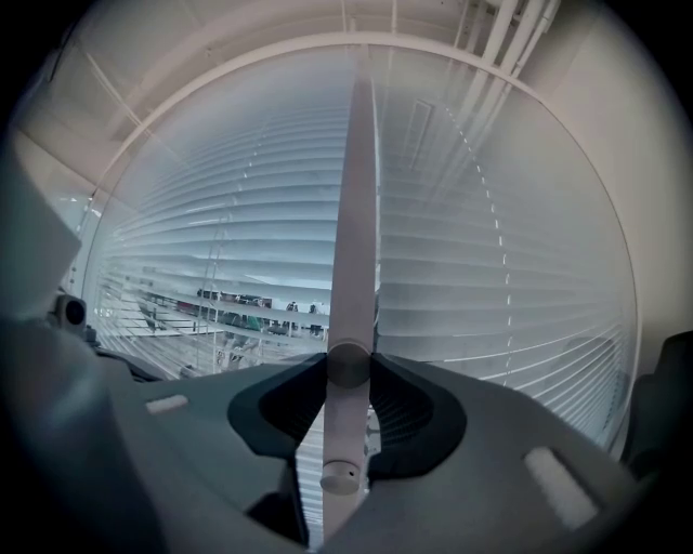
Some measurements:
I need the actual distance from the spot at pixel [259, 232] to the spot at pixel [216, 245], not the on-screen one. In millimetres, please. Approx. 74 mm
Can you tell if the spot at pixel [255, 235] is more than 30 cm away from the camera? No
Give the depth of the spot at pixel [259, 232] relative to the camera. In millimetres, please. Approx. 190 mm
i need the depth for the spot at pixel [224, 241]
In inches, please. Approx. 7.6 in
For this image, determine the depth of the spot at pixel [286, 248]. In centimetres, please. Approx. 18.3 cm
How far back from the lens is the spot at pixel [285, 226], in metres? Approx. 0.187 m
